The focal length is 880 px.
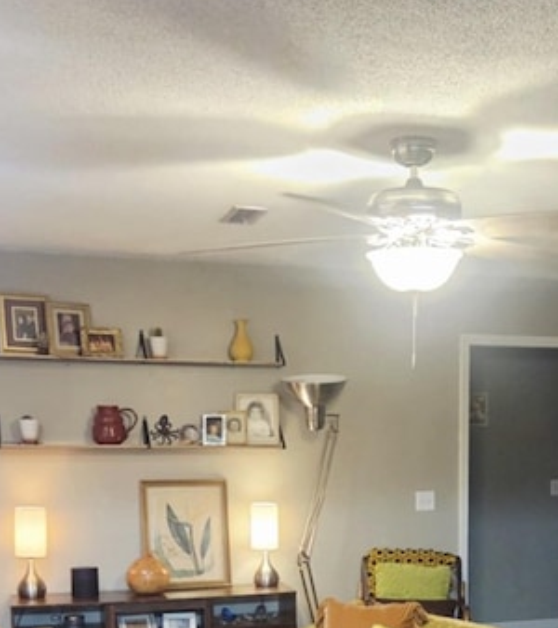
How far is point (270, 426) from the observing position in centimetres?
555

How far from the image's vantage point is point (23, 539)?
496cm

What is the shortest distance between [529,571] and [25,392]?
3910 millimetres

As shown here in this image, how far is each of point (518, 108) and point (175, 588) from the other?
3.55 m

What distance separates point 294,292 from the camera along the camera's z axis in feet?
18.8

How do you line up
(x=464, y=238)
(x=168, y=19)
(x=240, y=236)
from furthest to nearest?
(x=240, y=236) → (x=464, y=238) → (x=168, y=19)

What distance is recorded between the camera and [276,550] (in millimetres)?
5506

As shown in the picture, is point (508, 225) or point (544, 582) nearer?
point (508, 225)

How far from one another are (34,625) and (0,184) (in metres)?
2.38

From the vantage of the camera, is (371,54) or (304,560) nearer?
(371,54)

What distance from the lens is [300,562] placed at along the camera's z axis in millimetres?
5474

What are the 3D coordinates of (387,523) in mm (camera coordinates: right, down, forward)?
(722, 1392, 5697)

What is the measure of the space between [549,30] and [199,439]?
3633 mm

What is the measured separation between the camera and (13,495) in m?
5.20

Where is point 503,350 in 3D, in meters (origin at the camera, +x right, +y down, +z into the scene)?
(1.70, 0.27, 6.57)

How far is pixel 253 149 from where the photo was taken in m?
3.35

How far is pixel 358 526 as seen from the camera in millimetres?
5646

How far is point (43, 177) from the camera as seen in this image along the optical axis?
12.5ft

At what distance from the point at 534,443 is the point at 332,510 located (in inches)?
76.4

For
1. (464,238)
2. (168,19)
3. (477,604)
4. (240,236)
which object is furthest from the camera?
(477,604)

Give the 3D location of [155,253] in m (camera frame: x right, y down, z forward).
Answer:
(-0.70, -0.33, 5.32)

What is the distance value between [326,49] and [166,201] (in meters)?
1.77

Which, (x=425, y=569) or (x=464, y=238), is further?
(x=425, y=569)
